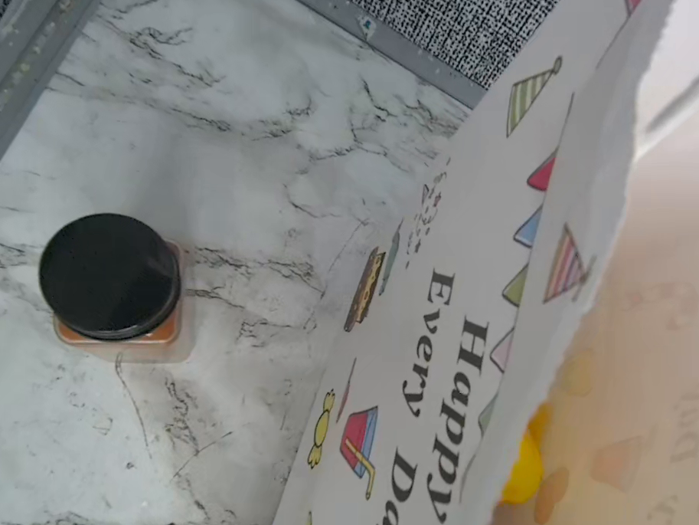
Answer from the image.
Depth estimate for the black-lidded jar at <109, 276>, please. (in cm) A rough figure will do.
about 20 cm
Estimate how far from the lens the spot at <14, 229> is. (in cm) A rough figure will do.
about 30 cm
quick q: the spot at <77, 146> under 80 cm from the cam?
yes
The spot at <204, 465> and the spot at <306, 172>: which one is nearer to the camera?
the spot at <204, 465>
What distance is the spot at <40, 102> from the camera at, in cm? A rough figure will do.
about 32 cm
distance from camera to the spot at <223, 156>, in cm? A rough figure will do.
about 33 cm
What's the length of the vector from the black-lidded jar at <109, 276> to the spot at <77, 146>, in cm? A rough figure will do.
about 14 cm
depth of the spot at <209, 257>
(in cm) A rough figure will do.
about 32 cm
